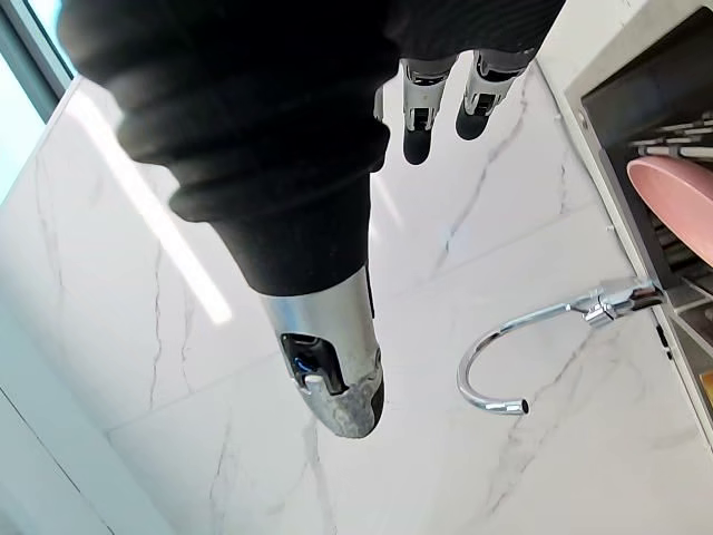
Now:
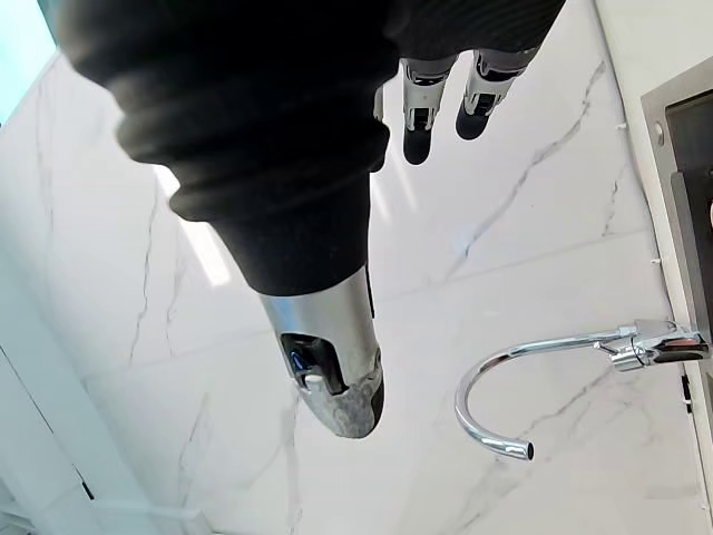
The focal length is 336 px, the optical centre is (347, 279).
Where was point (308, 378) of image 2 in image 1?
on the gripper
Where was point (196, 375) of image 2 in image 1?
[216, 407]
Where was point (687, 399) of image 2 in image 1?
[666, 347]
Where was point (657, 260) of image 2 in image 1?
[611, 226]
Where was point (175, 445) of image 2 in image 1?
[203, 481]
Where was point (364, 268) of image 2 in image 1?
on the gripper
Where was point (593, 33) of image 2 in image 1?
hidden
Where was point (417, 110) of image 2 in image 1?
on the gripper
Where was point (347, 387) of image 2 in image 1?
on the gripper
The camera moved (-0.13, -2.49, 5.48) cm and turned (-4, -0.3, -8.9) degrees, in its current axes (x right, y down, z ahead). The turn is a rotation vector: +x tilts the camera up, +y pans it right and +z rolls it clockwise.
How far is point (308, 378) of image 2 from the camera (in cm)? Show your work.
In image 1: it moves with the camera, so can't triangulate
Depth ≈ 6.3 cm
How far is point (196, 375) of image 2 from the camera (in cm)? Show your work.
In image 1: (216, 407)
Lens distortion: small
Without the rotation = (216, 407) rotated by (4, 0.3, 8.9) degrees = (205, 360)
Shift in y = 360 - 375 = -15 px
Pixels from centre = 360 - 279 = 81 px
Depth = (focal length × move down - pixels from centre × move ahead) / shift = (336 × (-2.49) - 81 × 5.48) / (-15) = (-836.64 - 443.88) / (-15) = -1280.52 / (-15) = 85.4 cm
